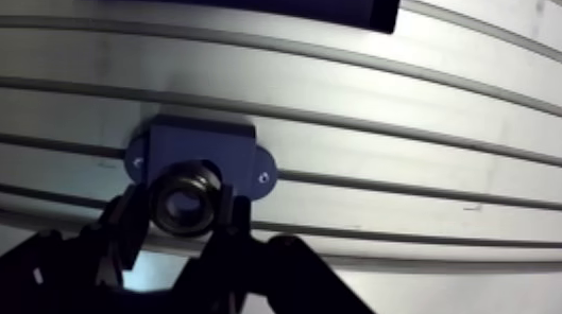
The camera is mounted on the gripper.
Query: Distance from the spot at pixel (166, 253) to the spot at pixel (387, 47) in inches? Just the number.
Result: 9.7
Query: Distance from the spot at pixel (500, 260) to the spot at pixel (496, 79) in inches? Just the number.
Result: 8.2
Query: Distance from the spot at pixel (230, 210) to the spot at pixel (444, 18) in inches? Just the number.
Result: 9.4
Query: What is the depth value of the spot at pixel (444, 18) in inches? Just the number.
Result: 11.4
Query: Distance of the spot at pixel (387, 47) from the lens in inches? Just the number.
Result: 11.4
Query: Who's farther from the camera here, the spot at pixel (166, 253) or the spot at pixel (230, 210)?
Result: spot at pixel (166, 253)
